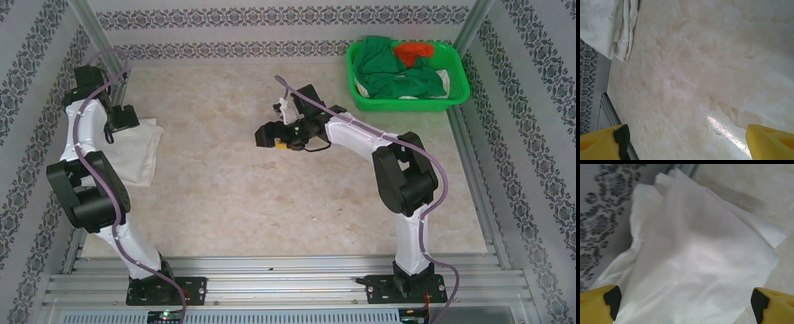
Question: Estimate the camera's range to the point at column 611, row 259.
A) 23.8 centimetres
B) 11.2 centimetres
Answer: A

Question: Distance from camera: which is greater, the point at column 702, row 266 or the point at column 767, row 297?
A) the point at column 767, row 297
B) the point at column 702, row 266
Answer: B

Question: Report the depth value at the t-shirt at pixel column 703, row 261.
A) 56.7 centimetres
B) 16.0 centimetres
C) 107.0 centimetres
D) 30.1 centimetres
Answer: B

Question: Give me the range from the camera to the point at column 703, row 253.
A) 15.7 centimetres
B) 8.0 centimetres
C) 4.1 centimetres
Answer: A

Question: The point at column 692, row 194 is how far from the camera?
A) 28.0 centimetres
B) 16.4 centimetres
Answer: B

Question: Is the point at column 731, row 225 less than 6 centimetres from the camera?
A) Yes
B) No
Answer: B

Question: What's the depth to the point at column 618, row 179?
A) 30.1 centimetres
B) 16.9 centimetres
Answer: B

Question: What's the straight distance from the point at column 767, row 297 over to the t-shirt at pixel column 703, row 261?
A) 8.8 centimetres
B) 5.0 centimetres
Answer: A

